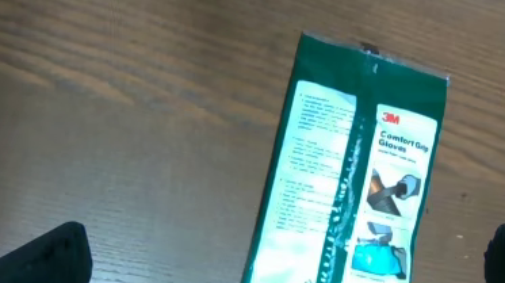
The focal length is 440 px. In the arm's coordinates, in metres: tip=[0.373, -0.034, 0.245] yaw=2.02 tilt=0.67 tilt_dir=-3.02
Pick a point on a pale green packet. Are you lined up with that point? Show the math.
Pale green packet: at (343, 205)
Going straight down, the gripper lands at: (201, 189)
Gap right in the picture: about 0.110 m
Gap up in the picture: about -0.012 m
Picture right, in the arm's axes = (cos(yaw), sin(yaw)) = (cos(2.02), sin(2.02)) = (-0.434, 0.901)
Picture up, in the arm's axes = (-sin(yaw), cos(yaw)) = (-0.901, -0.434)
Move = gap right * picture right + gap up * picture up = 0.110 * (-0.434, 0.901) + (-0.012) * (-0.901, -0.434) = (-0.037, 0.104) m
Goal = tip + move = (0.373, -0.034) + (-0.037, 0.104) = (0.336, 0.070) m
Length of the move = sqrt((-0.037)^2 + 0.104^2) = 0.110 m
Lined up (within 0.02 m)? 0.110 >= 0.02, so no
